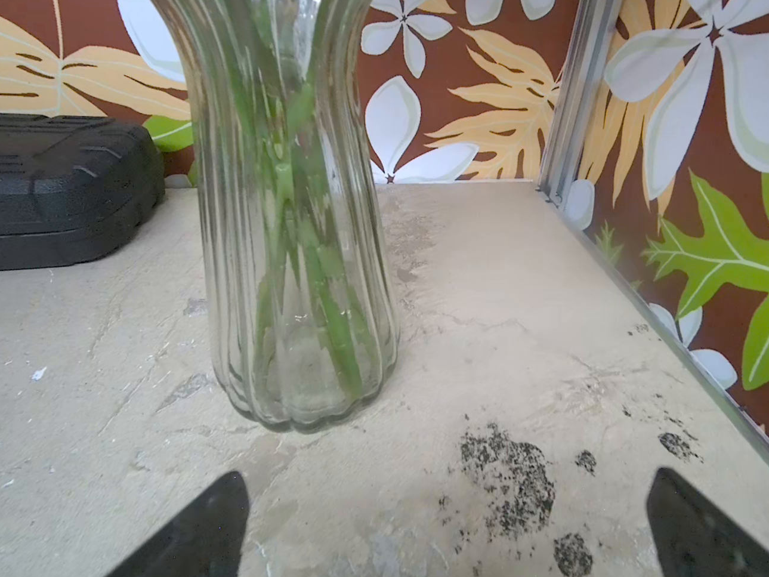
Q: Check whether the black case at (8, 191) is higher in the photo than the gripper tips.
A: Yes.
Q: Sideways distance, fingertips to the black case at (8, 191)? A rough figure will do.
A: 29 cm to the left.
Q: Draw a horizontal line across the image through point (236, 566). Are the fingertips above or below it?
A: Above.
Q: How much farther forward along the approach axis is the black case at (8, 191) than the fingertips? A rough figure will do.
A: 19 cm.
